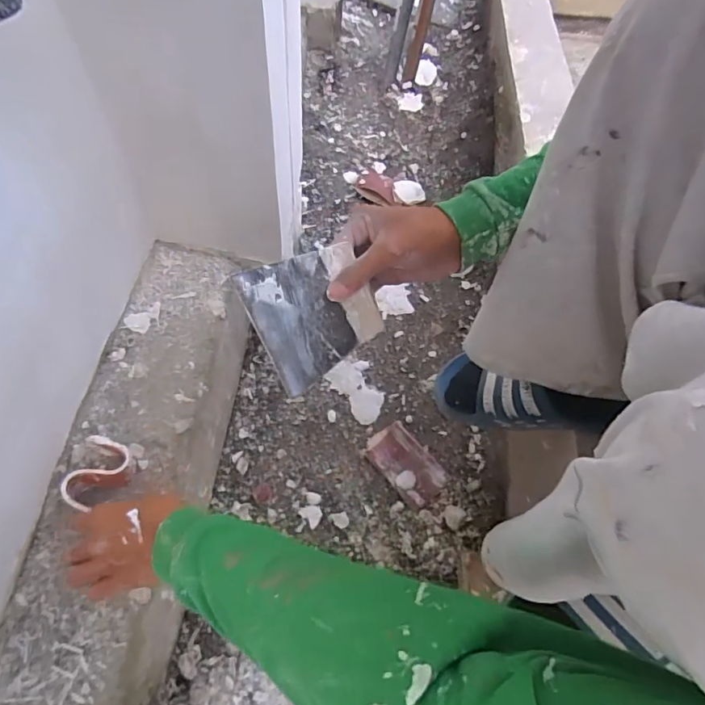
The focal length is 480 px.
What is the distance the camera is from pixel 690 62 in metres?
0.222

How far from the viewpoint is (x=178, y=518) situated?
40.9cm

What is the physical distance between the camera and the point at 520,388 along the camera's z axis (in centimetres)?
56.4

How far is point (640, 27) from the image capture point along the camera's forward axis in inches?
9.09

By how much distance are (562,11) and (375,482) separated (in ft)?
8.395

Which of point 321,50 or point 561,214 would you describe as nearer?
point 561,214

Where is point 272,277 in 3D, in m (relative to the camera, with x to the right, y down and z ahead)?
(-0.064, -0.060, 0.370)

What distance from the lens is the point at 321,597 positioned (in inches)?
13.35

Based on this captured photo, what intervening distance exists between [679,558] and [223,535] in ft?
1.053

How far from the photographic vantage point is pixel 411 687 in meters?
0.280

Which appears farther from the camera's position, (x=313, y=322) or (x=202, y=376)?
(x=202, y=376)

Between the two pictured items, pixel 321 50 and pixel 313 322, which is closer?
pixel 313 322

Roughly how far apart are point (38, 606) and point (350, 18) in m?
1.373

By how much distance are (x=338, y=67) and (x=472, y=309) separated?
720 millimetres

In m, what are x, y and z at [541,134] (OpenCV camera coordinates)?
(0.332, -0.389, 0.847)

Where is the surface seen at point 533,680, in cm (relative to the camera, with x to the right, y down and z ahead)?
(8.3, 15.2, 24.9)

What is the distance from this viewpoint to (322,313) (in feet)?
1.283

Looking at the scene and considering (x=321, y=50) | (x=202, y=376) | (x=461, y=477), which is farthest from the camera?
(x=321, y=50)

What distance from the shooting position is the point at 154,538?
16.31 inches

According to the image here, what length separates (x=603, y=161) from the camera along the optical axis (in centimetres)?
29.0

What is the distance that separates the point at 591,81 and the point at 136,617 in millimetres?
599

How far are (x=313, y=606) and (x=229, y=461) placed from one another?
46.6 cm

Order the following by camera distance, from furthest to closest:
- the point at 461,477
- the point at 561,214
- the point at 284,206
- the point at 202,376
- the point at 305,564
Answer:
the point at 461,477
the point at 284,206
the point at 202,376
the point at 305,564
the point at 561,214
